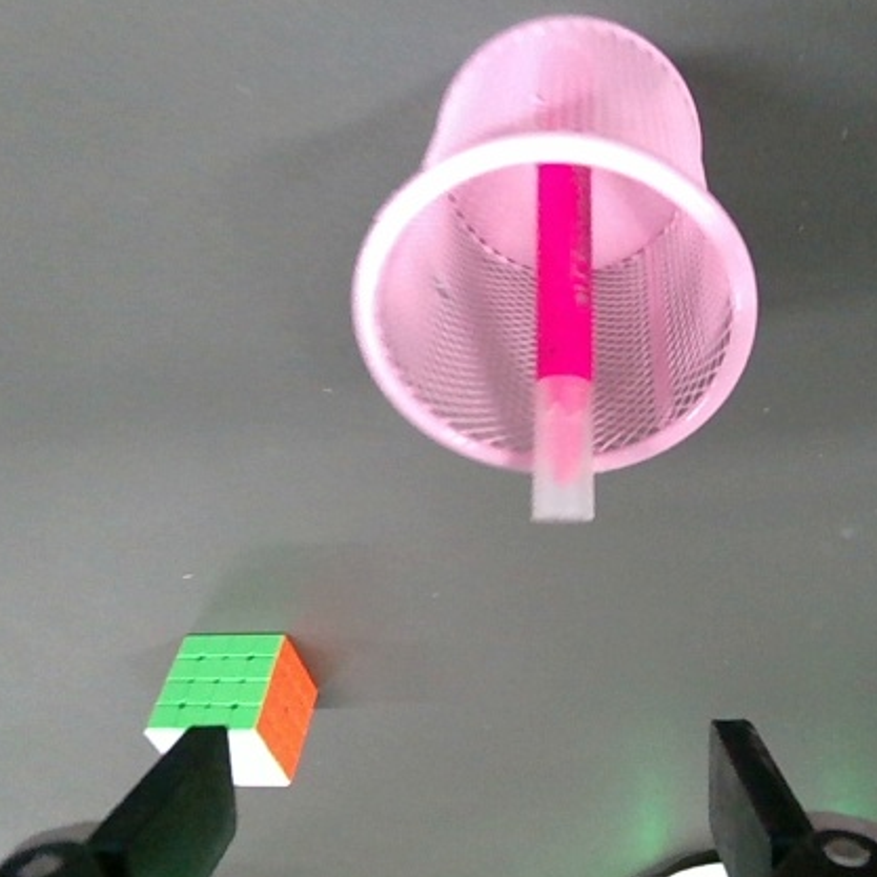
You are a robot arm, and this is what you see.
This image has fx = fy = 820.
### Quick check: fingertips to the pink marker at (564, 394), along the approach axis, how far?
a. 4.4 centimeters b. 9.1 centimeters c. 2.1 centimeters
a. 4.4 centimeters

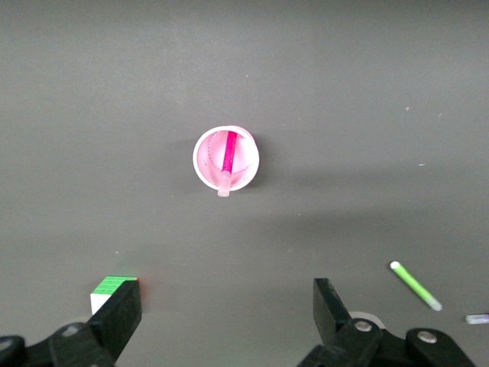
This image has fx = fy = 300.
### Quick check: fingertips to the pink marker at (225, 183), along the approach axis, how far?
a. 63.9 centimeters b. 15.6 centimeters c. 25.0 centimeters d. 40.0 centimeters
c. 25.0 centimeters

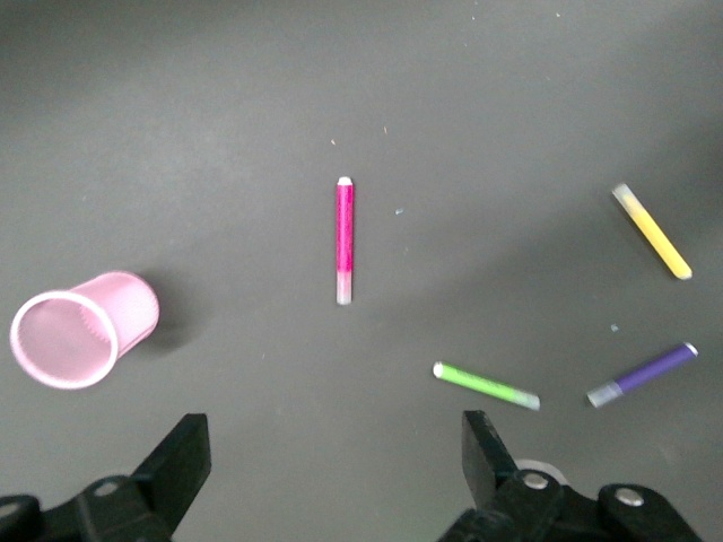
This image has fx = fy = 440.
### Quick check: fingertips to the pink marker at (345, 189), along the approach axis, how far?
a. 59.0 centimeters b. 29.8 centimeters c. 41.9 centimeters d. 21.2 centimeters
b. 29.8 centimeters

